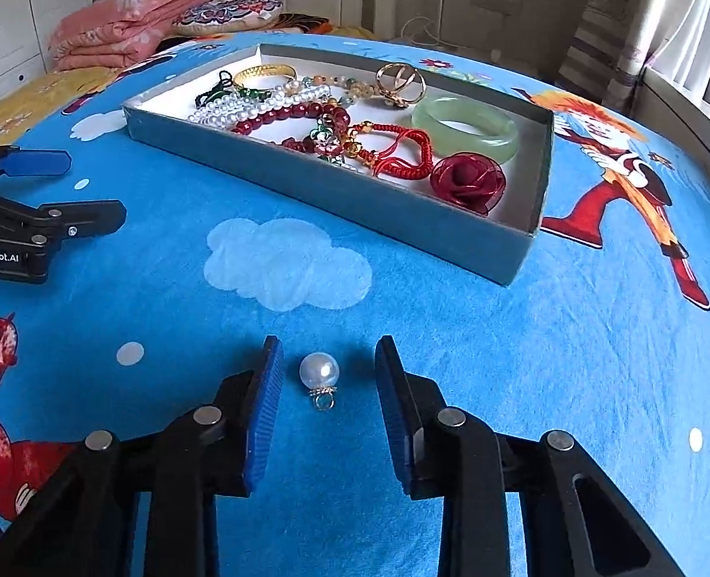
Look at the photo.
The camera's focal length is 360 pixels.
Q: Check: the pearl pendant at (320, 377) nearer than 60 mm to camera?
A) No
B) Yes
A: A
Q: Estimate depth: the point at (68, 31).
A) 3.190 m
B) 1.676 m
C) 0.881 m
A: C
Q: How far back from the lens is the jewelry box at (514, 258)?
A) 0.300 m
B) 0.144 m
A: B
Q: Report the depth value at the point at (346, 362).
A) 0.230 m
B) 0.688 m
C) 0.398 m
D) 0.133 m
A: D
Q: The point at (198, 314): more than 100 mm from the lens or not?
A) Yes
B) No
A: A
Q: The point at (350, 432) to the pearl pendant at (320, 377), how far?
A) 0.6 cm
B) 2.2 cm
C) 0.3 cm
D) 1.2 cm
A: B
